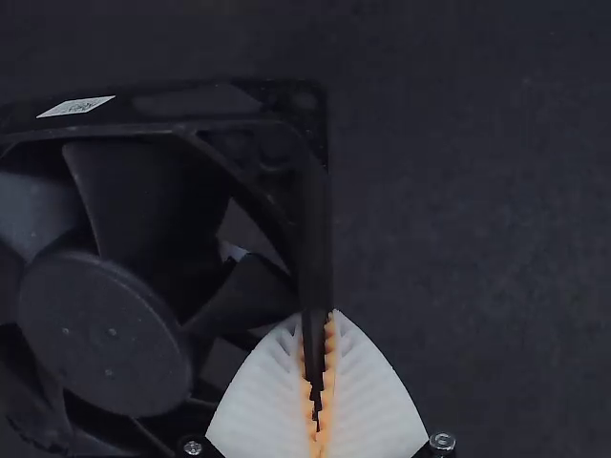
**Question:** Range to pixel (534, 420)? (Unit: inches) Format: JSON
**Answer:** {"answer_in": 10.8}

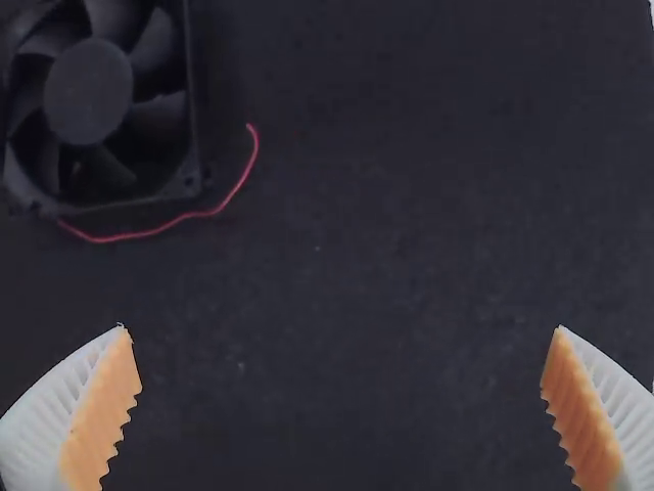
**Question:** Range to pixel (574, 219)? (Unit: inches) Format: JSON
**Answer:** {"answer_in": 9.1}

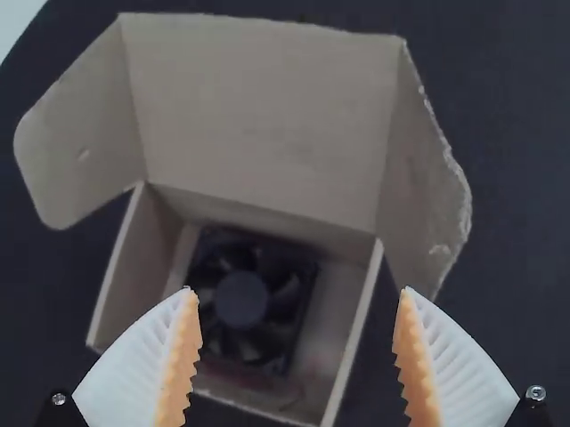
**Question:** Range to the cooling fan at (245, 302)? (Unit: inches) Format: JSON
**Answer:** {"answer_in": 14.1}

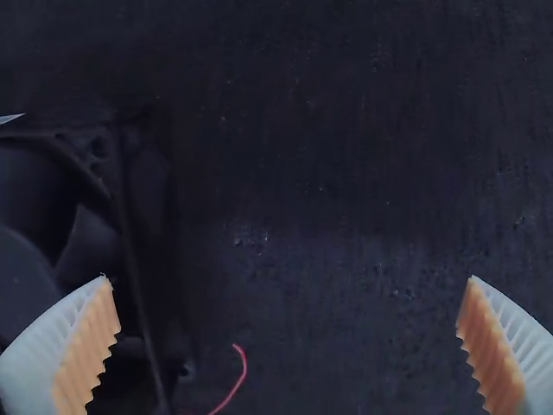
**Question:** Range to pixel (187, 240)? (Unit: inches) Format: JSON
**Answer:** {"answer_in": 5.2}

